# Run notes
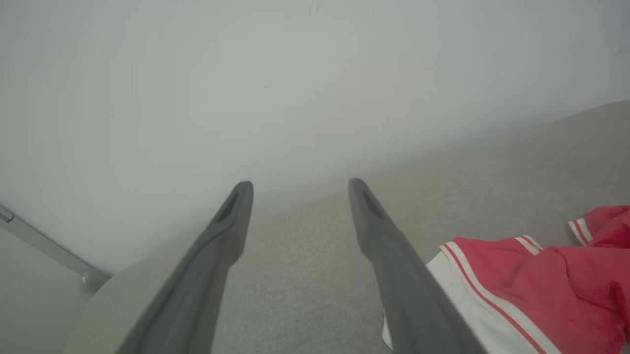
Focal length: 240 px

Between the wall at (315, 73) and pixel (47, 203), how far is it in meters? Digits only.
0.570

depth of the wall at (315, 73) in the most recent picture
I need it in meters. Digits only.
0.409

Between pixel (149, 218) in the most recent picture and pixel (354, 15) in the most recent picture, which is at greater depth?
pixel (149, 218) in the most recent picture

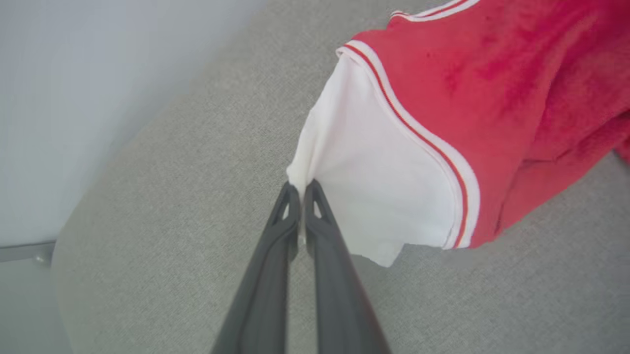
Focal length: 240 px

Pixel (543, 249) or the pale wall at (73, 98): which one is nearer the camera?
pixel (543, 249)

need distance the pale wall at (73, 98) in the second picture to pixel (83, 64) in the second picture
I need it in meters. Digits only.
0.058

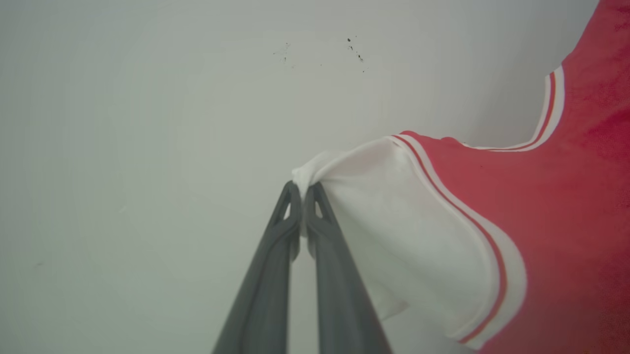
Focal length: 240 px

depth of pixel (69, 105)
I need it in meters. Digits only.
0.285

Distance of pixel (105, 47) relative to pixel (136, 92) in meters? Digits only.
0.063

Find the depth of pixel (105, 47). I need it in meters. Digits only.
0.286

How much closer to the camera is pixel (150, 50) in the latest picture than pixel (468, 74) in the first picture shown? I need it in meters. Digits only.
0.170

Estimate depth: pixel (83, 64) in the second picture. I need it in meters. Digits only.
0.308

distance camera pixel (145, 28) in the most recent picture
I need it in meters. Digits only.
0.295

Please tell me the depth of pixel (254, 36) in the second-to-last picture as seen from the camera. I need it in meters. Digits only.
0.275

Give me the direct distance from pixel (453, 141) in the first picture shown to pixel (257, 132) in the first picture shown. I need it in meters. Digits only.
0.442

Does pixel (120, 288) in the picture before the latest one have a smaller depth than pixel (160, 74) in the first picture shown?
Yes

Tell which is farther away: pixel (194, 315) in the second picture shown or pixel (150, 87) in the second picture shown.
pixel (150, 87) in the second picture shown

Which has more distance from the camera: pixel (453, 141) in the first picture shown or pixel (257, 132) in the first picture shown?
pixel (453, 141) in the first picture shown

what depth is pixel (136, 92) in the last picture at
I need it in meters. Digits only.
0.303

